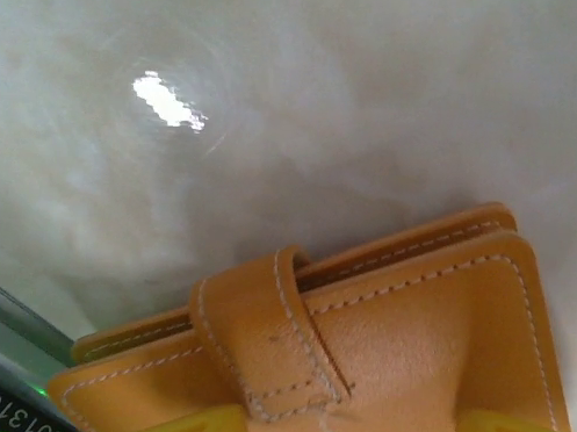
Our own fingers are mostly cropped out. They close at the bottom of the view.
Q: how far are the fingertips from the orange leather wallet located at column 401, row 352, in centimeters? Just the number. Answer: 2.0
